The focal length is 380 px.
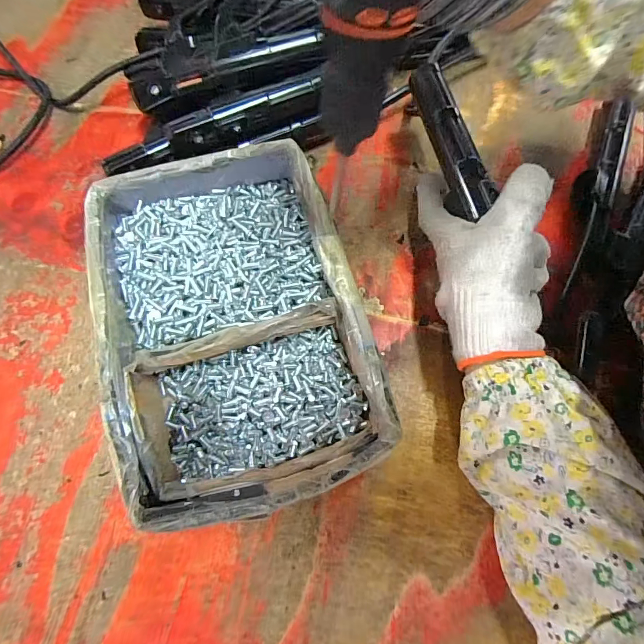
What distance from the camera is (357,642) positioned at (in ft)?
0.80

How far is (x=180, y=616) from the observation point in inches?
9.58

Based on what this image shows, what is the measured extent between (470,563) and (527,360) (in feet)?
0.47

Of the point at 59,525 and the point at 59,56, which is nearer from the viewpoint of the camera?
the point at 59,525

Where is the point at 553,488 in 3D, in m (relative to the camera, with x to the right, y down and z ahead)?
(0.130, 0.094, 0.218)

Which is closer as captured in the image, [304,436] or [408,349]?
[304,436]

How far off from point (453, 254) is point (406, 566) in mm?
218

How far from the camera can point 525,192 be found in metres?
0.27

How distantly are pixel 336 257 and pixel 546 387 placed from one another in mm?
161

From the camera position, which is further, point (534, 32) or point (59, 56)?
point (59, 56)

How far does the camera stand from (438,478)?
279 mm

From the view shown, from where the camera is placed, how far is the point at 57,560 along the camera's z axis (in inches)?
9.90

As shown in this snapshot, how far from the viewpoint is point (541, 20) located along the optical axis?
0.606 ft

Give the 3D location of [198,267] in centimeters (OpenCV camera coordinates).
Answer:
(-9.7, -4.3, 29.9)

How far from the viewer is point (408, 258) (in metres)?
0.35

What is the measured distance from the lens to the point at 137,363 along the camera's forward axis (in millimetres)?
249

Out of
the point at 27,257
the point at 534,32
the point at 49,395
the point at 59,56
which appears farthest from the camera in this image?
the point at 59,56

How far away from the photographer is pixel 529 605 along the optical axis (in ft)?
0.70

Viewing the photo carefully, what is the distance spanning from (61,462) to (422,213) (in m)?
0.34

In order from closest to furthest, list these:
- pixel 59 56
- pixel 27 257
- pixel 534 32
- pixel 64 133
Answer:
pixel 534 32 → pixel 27 257 → pixel 64 133 → pixel 59 56

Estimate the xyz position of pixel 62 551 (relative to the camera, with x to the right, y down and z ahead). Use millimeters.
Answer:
(-177, 156, 254)

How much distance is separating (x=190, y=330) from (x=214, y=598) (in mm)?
182

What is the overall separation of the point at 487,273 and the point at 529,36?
0.408ft
